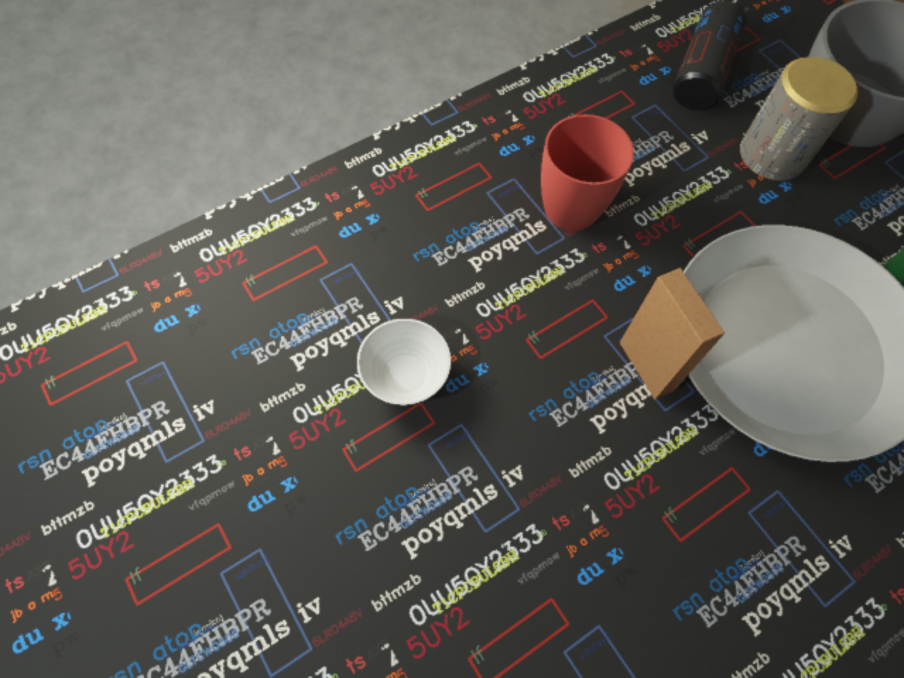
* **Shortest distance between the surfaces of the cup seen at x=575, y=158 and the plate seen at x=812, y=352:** 97 millimeters
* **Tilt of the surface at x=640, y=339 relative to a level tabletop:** 90°
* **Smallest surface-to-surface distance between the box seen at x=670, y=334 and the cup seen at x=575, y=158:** 117 millimeters
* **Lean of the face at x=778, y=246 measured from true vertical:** 52°
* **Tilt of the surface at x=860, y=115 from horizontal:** 82°
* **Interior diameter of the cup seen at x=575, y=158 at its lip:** 80 millimeters
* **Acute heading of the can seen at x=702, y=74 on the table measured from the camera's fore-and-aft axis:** 20°
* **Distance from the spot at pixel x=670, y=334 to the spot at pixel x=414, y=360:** 231 millimeters
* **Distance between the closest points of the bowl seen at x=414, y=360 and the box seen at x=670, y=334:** 169 millimeters
